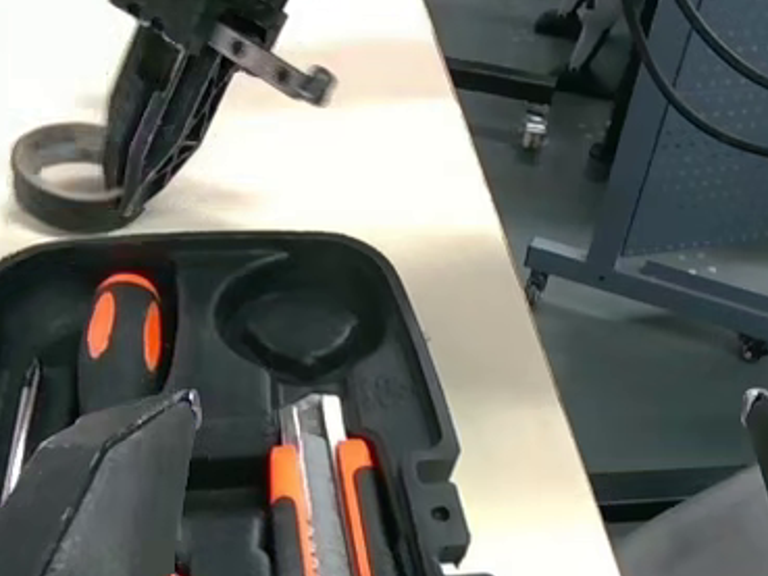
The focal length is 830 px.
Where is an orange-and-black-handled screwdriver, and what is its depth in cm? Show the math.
Pixel: (123, 358)
Opposite edges: (82, 343), (163, 343)
Size in pixels = 163 - 82 = 81 px
Physical size ≈ 2.4 cm
Depth = focal length · physical size / size in pixels = 830 · 2.4 / 81 = 24.6 cm
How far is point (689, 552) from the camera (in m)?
0.436
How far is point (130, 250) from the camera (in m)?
0.284
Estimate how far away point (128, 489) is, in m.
0.079
